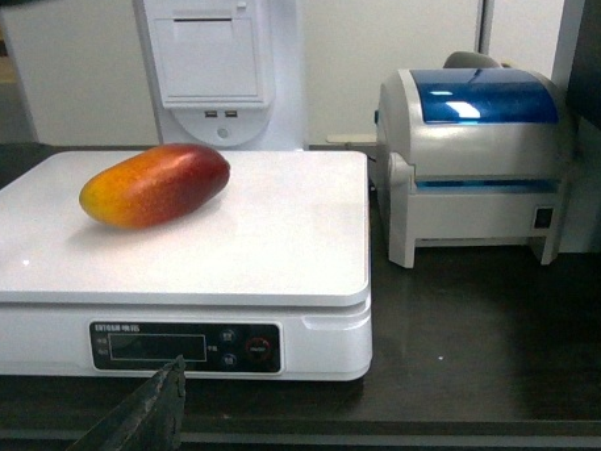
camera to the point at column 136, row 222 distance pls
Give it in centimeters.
42
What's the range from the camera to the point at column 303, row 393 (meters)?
0.39
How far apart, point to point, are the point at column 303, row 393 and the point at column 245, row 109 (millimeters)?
377
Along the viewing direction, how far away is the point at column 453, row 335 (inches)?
17
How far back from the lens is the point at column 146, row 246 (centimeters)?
42
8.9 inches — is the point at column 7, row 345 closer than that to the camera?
No.
